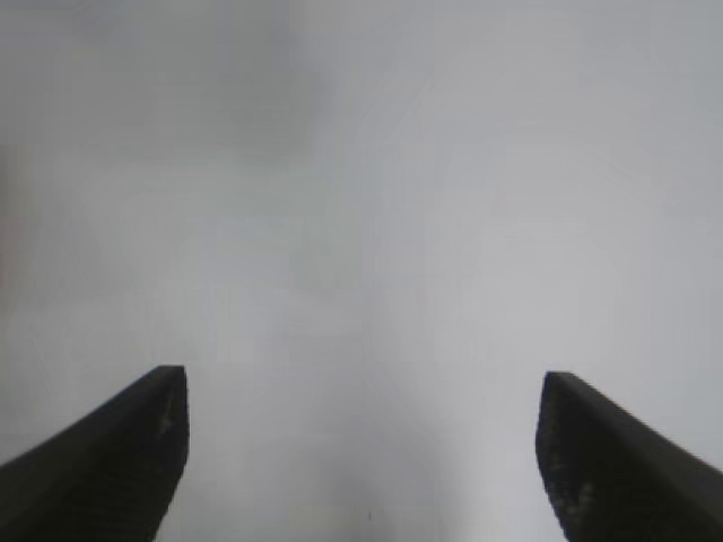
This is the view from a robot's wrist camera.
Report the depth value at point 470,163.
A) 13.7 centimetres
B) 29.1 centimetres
B
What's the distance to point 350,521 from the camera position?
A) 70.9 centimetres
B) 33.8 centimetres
B
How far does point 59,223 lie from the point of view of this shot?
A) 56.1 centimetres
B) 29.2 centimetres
B
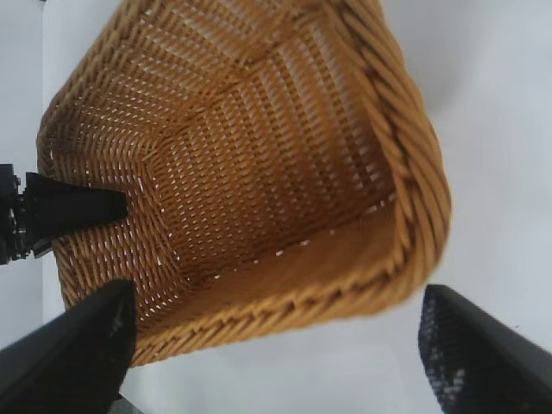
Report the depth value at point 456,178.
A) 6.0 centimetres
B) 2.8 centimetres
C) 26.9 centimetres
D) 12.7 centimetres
C
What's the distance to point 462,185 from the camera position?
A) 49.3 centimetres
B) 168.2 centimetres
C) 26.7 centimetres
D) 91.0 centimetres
C
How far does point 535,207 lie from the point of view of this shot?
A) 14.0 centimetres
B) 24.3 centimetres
B
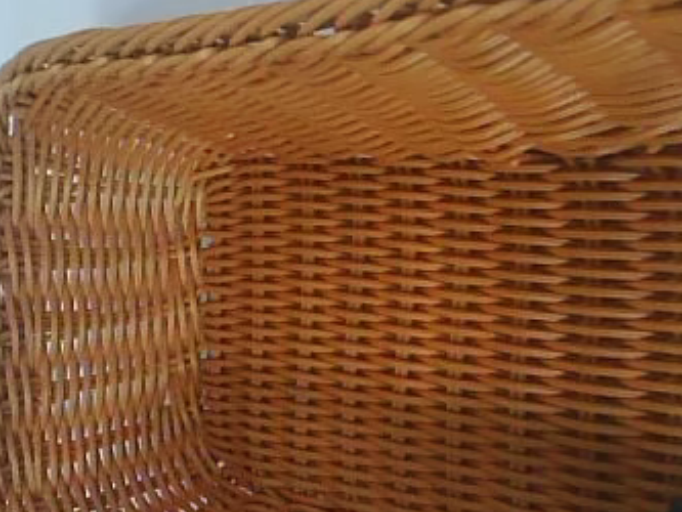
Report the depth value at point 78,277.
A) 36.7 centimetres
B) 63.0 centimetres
A
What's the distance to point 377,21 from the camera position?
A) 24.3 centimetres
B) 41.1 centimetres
A
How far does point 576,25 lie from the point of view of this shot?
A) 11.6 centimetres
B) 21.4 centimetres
B
